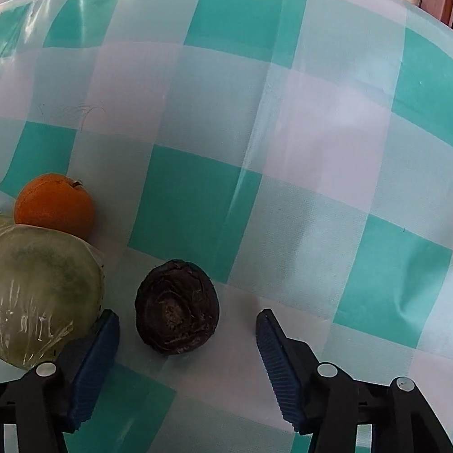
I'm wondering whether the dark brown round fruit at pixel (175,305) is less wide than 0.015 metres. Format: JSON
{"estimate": false}
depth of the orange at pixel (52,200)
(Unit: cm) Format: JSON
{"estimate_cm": 11.7}
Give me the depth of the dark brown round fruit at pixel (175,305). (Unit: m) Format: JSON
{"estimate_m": 0.110}
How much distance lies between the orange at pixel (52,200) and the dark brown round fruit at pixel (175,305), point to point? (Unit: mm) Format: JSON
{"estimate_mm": 74}
